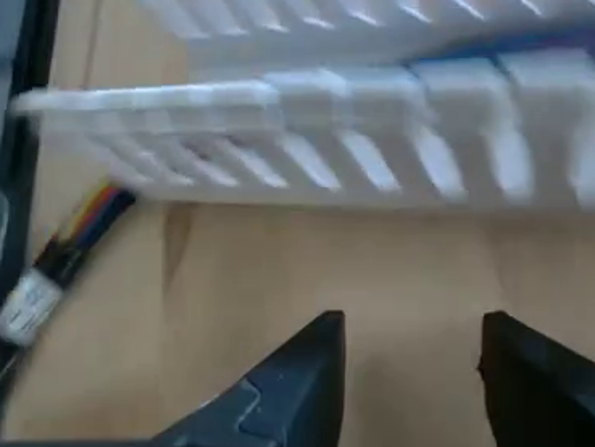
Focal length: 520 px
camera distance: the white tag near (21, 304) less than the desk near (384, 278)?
no
